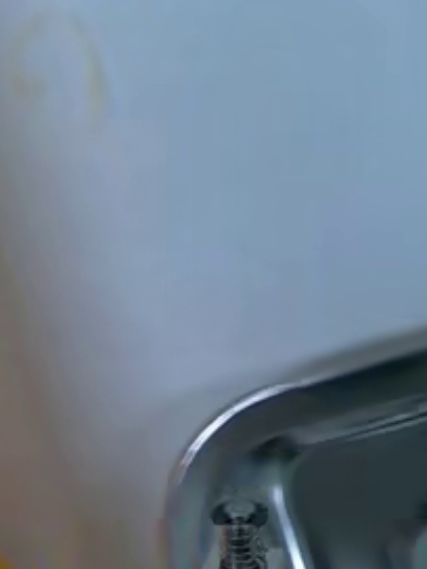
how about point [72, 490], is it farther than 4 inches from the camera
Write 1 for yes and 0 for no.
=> 1
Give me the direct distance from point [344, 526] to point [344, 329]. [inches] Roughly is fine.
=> About 2 inches apart.
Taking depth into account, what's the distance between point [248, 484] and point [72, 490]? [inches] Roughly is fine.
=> I get 2 inches.
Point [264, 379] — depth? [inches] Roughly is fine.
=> It's roughly 9 inches from the lens.
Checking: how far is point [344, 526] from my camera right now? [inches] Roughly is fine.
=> Around 9 inches.
